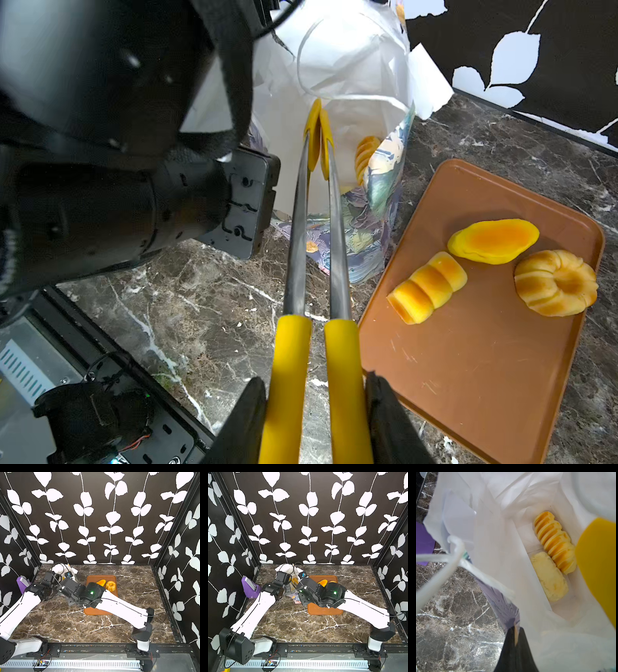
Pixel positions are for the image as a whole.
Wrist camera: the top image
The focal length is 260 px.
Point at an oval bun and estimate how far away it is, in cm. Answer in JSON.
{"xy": [494, 241], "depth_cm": 37.9}
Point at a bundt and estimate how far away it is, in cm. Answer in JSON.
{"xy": [556, 283], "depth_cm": 36.5}
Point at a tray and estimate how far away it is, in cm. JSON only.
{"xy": [468, 382], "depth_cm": 36.3}
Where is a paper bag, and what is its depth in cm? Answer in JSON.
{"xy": [368, 209], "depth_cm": 21.7}
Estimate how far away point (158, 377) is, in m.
0.397
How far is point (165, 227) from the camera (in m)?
0.127
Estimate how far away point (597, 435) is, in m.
0.338
